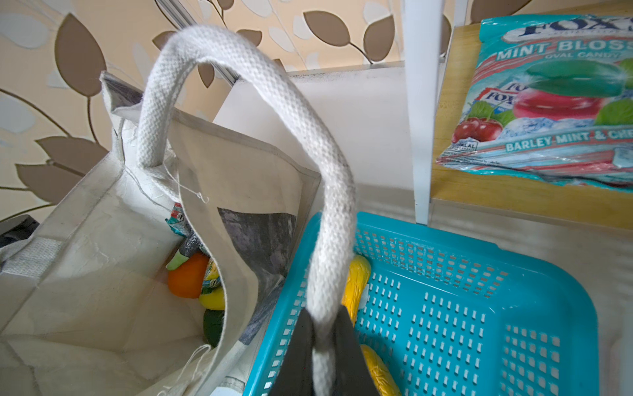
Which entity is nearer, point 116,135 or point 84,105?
point 116,135

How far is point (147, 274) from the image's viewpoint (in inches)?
13.50

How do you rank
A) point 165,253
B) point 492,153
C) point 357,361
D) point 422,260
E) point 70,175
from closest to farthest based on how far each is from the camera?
point 357,361
point 492,153
point 422,260
point 165,253
point 70,175

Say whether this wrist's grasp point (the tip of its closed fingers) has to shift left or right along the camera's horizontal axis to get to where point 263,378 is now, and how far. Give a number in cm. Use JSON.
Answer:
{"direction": "left", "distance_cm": 6.6}

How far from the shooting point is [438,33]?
0.235 feet

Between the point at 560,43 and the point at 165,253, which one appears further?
the point at 165,253

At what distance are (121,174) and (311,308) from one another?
35.6cm

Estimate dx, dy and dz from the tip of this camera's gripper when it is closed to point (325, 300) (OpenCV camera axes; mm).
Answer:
(2, -14, -15)

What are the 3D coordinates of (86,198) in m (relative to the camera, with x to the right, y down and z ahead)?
(-0.317, 0.008, 0.296)

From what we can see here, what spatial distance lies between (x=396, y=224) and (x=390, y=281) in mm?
107

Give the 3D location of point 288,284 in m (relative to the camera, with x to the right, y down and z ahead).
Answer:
(-0.043, 0.105, 0.270)

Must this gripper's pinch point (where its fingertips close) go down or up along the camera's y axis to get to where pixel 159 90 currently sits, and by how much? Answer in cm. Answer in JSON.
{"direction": "up", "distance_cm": 9.5}

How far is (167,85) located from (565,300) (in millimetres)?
309

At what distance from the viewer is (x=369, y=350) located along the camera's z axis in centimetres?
26.7

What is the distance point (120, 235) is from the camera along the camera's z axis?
0.314 metres

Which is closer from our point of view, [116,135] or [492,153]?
[492,153]

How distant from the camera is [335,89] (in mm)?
536

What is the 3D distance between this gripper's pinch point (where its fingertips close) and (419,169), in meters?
0.105

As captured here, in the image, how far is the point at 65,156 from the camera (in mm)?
498

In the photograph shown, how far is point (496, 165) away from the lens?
0.156 m

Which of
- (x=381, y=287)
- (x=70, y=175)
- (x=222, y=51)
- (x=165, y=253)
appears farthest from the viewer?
(x=70, y=175)

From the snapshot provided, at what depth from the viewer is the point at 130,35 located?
55.5 centimetres

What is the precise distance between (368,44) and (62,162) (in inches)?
28.82

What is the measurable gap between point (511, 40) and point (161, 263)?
50.8 centimetres

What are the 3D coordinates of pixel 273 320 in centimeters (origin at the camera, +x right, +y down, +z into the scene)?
(-6.0, 14.1, 26.1)

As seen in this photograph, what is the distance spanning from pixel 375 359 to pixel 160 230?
13.89 inches

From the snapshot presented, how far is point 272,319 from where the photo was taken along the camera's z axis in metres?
0.263
